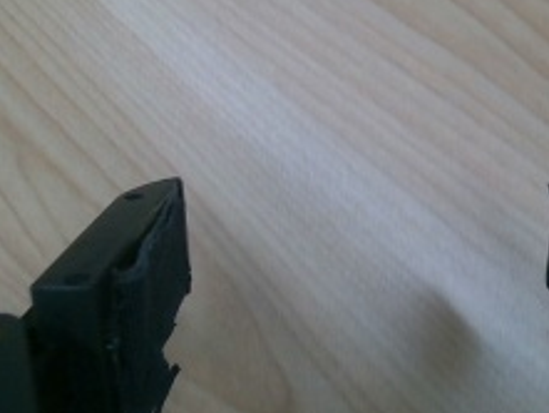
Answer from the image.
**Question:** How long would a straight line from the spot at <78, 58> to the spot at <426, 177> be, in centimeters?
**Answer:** Approximately 9.2 cm

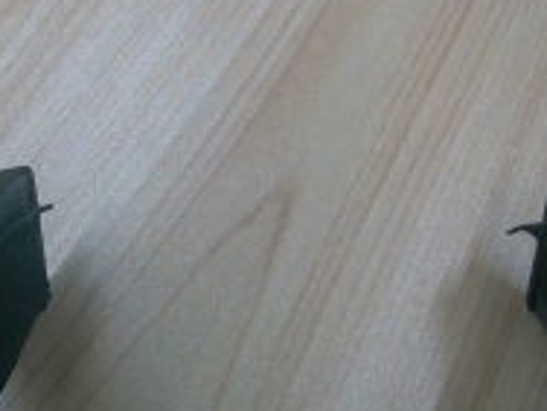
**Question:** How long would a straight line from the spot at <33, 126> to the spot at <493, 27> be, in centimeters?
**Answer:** Approximately 9.1 cm

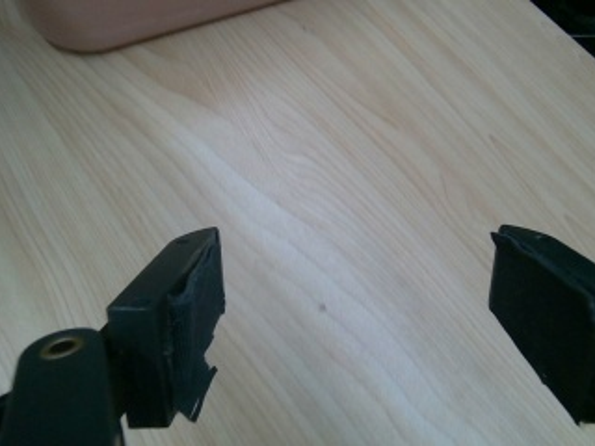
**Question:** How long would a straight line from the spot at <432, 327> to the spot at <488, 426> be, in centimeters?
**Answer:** Approximately 5.3 cm

